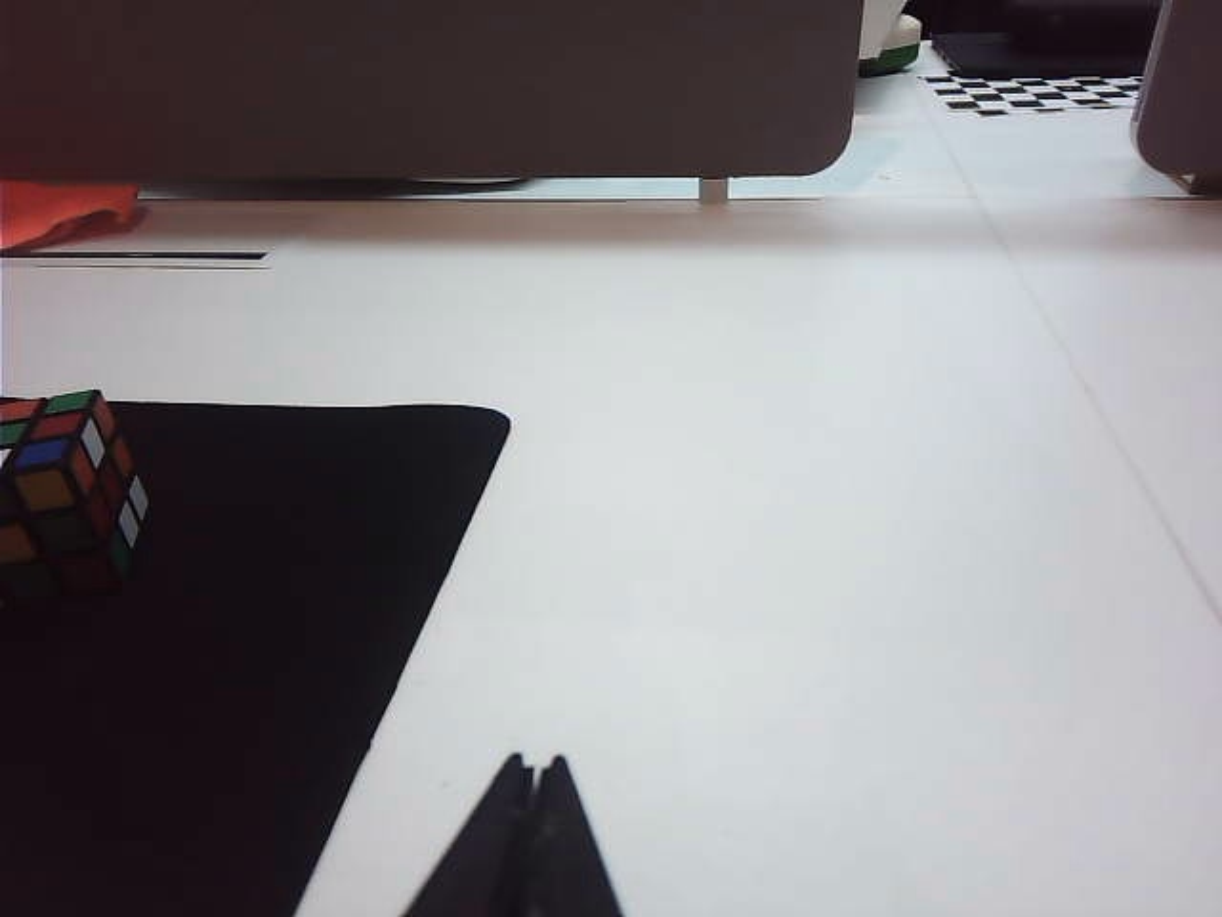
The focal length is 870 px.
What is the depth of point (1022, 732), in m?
0.26
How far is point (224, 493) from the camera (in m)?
0.38
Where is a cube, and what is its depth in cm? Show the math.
Location: (73, 501)
Endpoints: (74, 392), (74, 595)
Span in pixels = 595 - 392 = 203 px
Actual span: about 7.7 cm
Distance from the camera = focal length * actual span / span in pixels = 870 * 7.7 / 203 = 33.0 cm
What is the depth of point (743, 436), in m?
0.41
